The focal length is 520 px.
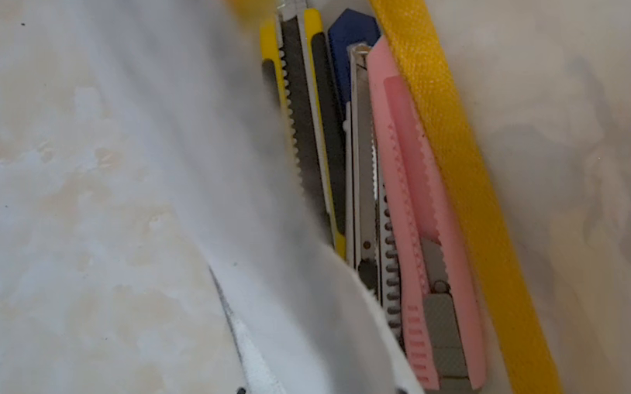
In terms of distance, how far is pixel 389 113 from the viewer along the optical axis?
0.20 m

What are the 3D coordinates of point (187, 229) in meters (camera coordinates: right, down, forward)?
(-0.060, 0.013, 0.269)

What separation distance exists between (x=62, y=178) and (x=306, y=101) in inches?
5.62

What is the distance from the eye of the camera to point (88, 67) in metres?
0.27

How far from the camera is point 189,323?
0.28 m

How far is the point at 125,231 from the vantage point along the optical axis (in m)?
0.27

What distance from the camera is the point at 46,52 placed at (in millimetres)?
268

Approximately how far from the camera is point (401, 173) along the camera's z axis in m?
0.20

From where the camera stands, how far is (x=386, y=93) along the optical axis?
0.20m

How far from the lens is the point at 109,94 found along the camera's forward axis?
0.872 feet

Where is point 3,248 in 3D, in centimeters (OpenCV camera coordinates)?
(-15.1, 2.1, 28.4)

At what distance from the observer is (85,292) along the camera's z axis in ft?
0.92

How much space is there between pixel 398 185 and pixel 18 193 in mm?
195

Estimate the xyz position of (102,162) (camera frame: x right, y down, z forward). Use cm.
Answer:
(-10.2, -1.8, 27.1)
